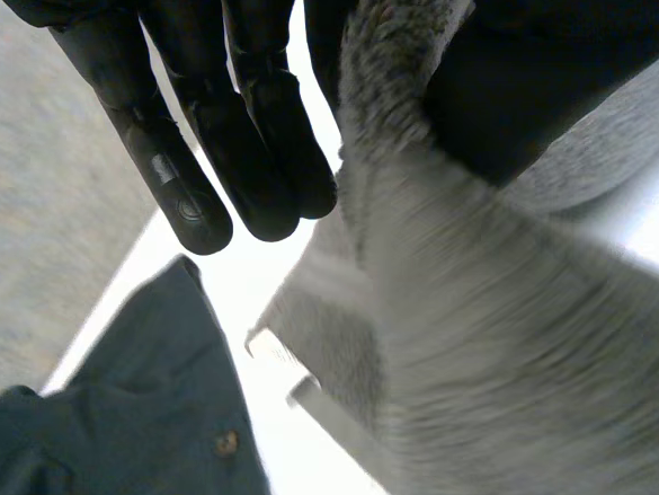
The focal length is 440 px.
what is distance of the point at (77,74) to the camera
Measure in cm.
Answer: Looks like 57.6 centimetres.
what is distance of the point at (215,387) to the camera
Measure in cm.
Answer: Looks like 34.2 centimetres.
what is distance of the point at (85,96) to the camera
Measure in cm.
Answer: Looks like 58.7 centimetres.
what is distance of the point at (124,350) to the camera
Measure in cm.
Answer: Looks like 45.4 centimetres.
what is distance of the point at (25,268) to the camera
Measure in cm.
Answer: Looks like 59.5 centimetres.
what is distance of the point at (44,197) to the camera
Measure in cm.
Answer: Looks like 58.8 centimetres.
